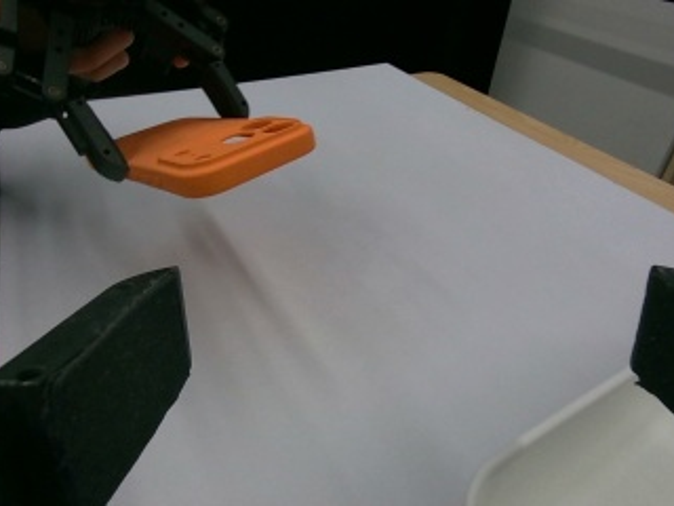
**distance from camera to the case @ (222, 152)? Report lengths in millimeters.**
207

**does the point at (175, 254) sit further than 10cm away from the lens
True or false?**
true

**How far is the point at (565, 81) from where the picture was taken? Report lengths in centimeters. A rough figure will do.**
146

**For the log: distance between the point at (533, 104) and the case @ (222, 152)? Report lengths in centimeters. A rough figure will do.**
165

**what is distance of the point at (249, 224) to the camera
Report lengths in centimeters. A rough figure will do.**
36

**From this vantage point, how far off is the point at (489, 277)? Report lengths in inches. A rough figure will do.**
12

